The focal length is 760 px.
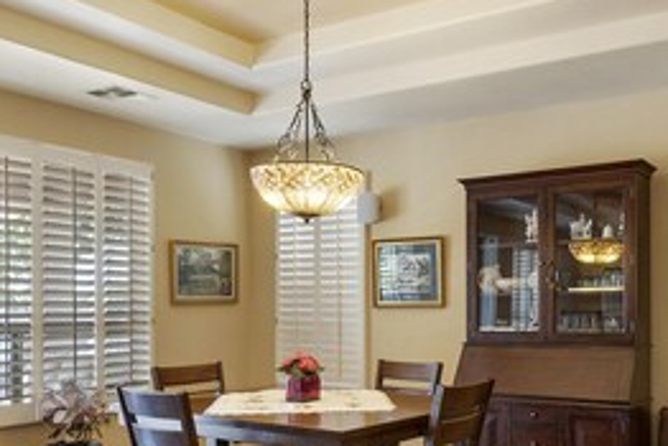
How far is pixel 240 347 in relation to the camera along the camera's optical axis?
254 inches

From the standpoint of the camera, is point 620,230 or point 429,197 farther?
point 429,197

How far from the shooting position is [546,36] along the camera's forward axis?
14.1 ft

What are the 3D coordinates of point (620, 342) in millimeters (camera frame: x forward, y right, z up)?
(4385, 1747, -725)

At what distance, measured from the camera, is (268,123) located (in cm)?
577

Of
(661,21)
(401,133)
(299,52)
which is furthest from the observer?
(401,133)

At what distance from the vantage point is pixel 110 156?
570 cm

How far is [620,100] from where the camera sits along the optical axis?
4877 mm

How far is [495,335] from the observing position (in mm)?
4899

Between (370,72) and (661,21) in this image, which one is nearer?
(661,21)

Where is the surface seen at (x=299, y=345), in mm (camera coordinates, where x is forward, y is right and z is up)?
(6205, -265, -1017)

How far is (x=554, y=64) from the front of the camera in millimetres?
4346

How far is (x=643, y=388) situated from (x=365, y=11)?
2770 millimetres

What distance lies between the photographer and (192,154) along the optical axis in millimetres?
6306

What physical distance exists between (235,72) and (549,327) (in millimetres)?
2565

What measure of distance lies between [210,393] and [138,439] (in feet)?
4.95

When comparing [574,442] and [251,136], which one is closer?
[574,442]

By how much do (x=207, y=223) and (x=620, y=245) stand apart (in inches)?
131

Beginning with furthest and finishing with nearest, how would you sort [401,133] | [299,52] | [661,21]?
[401,133], [299,52], [661,21]

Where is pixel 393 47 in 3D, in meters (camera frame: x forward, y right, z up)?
(4.59, 0.37, 1.00)

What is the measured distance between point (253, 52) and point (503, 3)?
1693mm

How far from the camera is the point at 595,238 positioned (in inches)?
181

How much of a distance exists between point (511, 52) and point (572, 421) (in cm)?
219
